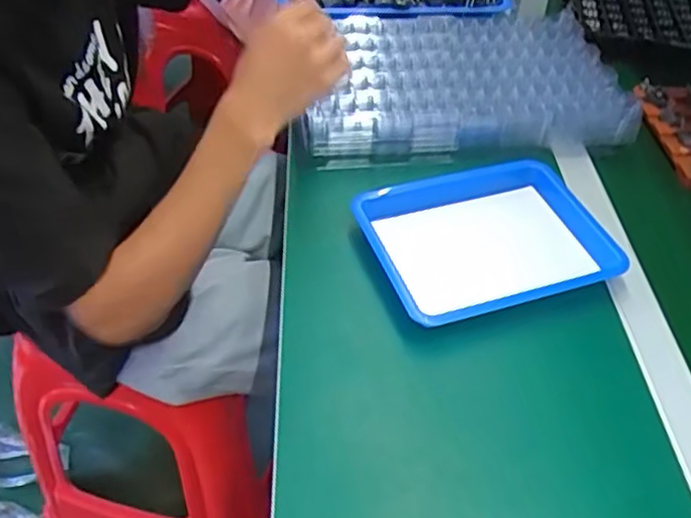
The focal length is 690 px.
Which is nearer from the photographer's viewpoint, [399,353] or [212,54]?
[399,353]

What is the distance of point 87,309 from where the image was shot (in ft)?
2.051

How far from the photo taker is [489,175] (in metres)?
0.692

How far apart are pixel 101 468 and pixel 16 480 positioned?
0.432ft

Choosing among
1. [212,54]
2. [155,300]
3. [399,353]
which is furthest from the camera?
[212,54]

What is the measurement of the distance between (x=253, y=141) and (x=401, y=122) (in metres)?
0.181

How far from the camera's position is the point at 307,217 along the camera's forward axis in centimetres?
69.3

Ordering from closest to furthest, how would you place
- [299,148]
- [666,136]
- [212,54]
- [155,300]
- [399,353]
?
1. [399,353]
2. [155,300]
3. [299,148]
4. [666,136]
5. [212,54]

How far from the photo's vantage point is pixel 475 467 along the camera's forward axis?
495 mm

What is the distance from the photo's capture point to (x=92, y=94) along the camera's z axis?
68.3 centimetres

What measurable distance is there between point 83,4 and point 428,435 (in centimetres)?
50.8

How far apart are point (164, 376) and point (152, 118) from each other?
33.1 centimetres

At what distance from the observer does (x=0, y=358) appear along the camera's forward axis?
134.5cm

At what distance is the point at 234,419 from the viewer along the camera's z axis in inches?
36.21

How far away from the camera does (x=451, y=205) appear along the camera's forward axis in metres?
0.687

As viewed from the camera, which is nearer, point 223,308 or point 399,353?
point 399,353

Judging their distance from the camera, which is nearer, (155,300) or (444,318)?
(444,318)

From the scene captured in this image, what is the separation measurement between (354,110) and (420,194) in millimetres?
129

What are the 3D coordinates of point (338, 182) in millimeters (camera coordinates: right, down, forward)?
(-6, -80, 724)

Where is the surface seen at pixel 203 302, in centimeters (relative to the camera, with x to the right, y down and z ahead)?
(-15.3, 4.7, 76.3)

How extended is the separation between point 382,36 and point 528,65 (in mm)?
179

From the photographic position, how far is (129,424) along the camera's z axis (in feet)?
4.165

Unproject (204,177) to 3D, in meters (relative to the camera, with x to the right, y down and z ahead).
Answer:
(-0.122, -0.071, 0.611)
